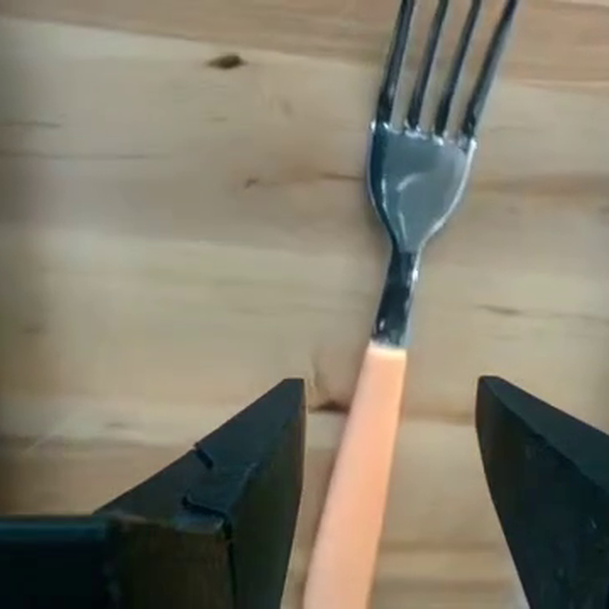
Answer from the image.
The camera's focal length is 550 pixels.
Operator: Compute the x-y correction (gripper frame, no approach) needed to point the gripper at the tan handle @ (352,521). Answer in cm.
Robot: 0.8 cm left, 5.6 cm down
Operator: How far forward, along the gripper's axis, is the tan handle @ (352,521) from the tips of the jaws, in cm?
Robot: 2.8 cm
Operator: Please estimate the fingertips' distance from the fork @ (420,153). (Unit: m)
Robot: 0.056 m
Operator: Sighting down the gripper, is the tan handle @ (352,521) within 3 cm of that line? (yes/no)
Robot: no
